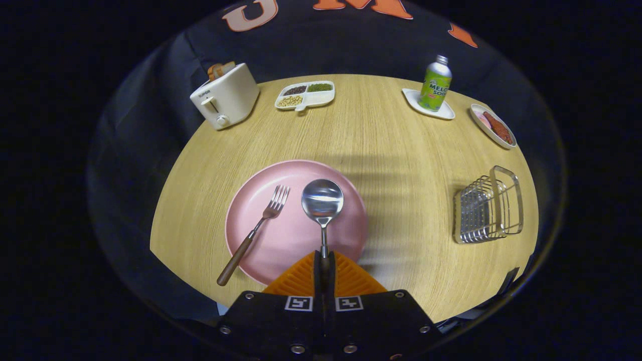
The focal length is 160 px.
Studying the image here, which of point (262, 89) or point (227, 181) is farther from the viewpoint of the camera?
point (262, 89)

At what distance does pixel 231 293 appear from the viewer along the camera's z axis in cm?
18.4

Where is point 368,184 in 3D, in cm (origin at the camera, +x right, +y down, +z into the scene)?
(6.9, -0.6, 25.5)

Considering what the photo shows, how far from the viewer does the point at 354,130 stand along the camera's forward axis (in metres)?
0.31

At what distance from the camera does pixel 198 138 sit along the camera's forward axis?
1.310 ft

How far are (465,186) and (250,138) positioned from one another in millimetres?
472

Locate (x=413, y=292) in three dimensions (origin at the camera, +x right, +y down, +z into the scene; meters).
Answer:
(0.125, 0.170, 0.160)

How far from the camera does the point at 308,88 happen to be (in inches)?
15.75

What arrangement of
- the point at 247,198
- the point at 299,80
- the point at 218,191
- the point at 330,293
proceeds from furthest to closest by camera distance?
the point at 299,80 → the point at 218,191 → the point at 247,198 → the point at 330,293

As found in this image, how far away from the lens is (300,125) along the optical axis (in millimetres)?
344

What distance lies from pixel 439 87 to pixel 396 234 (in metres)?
0.38

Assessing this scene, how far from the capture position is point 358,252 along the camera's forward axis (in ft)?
0.61

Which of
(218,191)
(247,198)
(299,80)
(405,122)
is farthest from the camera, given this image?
(299,80)

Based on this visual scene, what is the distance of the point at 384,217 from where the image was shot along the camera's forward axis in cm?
22.5

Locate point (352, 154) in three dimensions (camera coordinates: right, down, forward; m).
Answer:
(0.049, -0.067, 0.286)

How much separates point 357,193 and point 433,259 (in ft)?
0.54

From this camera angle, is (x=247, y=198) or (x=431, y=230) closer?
(x=431, y=230)

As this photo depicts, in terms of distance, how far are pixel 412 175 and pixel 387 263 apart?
168mm

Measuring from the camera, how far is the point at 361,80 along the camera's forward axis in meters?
0.43

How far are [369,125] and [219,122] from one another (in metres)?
0.38

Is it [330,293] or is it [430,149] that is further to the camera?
[430,149]

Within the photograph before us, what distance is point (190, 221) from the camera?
10.23 inches

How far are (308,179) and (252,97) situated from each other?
379mm
